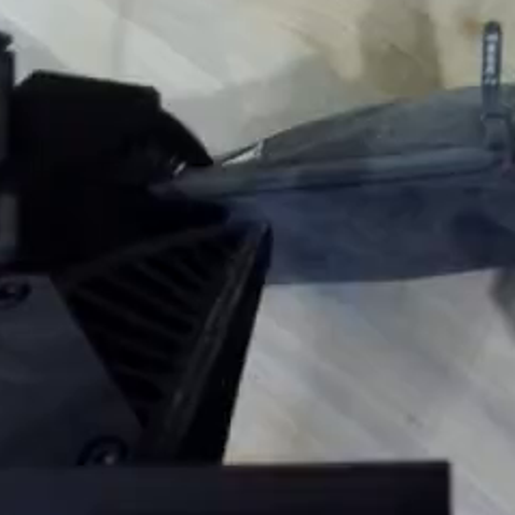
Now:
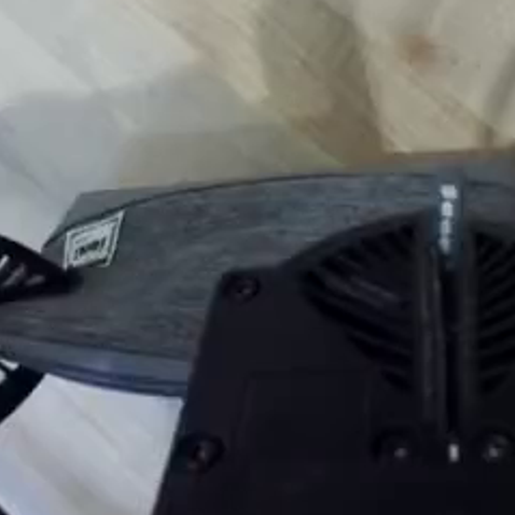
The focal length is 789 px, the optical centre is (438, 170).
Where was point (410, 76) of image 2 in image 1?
[465, 44]
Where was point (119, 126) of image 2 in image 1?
[244, 109]
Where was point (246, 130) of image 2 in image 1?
[345, 98]
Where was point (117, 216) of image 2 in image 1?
[258, 145]
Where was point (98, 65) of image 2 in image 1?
[232, 67]
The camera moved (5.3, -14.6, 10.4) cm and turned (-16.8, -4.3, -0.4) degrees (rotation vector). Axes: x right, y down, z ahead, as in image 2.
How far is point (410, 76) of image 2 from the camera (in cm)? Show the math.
Match in image 1: (465, 44)
Lens distortion: small
Without the rotation = (465, 44) rotated by (16.8, 4.3, 0.4) degrees = (532, -214)
Disparity in y = -214 - 76 = -290 px
Pixels from centre = -214 - 170 = -384 px
Depth = (focal length * move down - pixels from centre * move ahead) / disparity = (789 * (-14.6) - (-384) * 10.4) / (-290) = (-11519.4 - (-3993.6)) / (-290) = -7525.8 / (-290) = 26.0 cm
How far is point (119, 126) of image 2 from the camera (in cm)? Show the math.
Match in image 1: (244, 109)
Lens distortion: small
Without the rotation = (244, 109) rotated by (16.8, 4.3, 0.4) degrees = (296, -135)
Disparity in y = -135 - 126 = -261 px
Pixels from centre = -135 - 170 = -305 px
Depth = (focal length * move down - pixels from centre * move ahead) / disparity = (789 * (-14.6) - (-305) * 10.4) / (-261) = (-11519.4 - (-3172)) / (-261) = -8347.4 / (-261) = 32.0 cm
